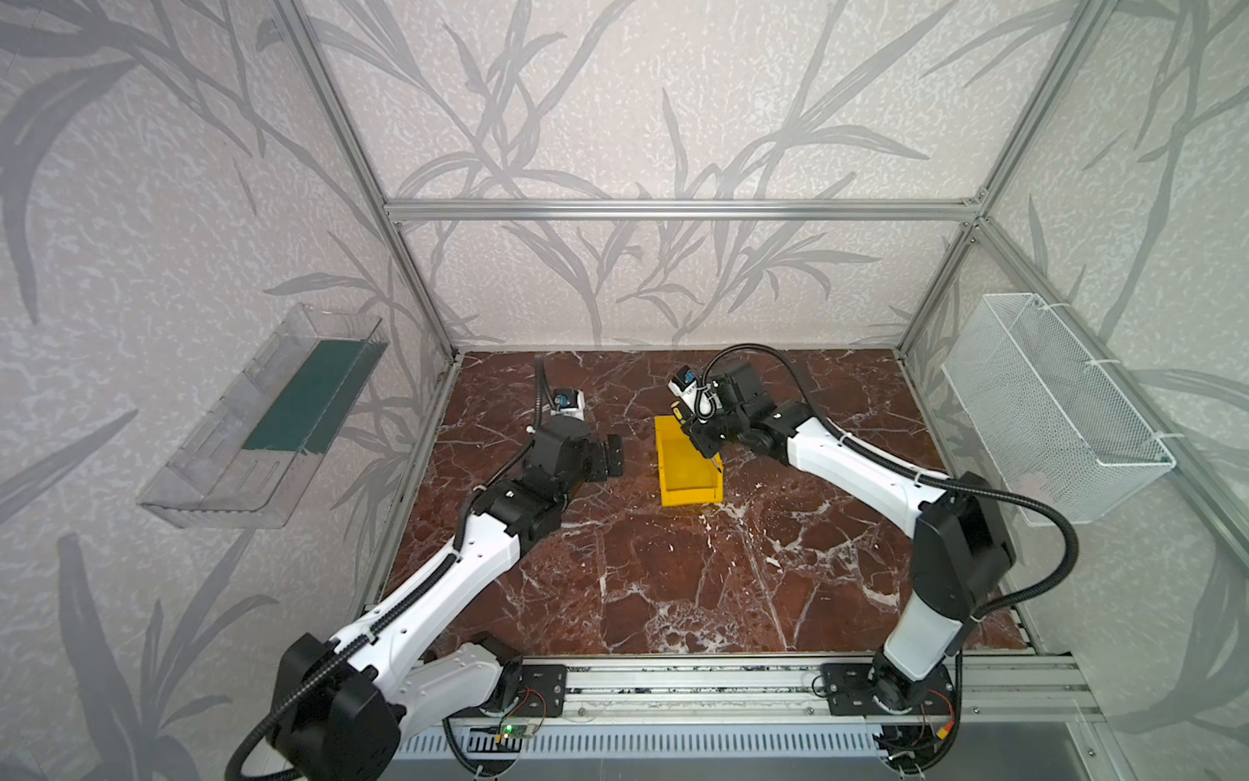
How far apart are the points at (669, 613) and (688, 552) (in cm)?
11.6
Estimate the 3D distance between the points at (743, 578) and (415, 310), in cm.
92.8
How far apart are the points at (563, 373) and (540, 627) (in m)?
0.592
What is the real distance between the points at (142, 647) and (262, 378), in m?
0.341
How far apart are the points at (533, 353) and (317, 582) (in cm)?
65.2
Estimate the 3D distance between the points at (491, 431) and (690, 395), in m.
0.524
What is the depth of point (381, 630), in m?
0.425
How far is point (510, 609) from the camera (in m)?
0.836
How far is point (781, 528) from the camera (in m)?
0.931
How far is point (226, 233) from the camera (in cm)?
63.5
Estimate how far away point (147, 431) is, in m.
0.536
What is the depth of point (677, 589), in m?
0.858
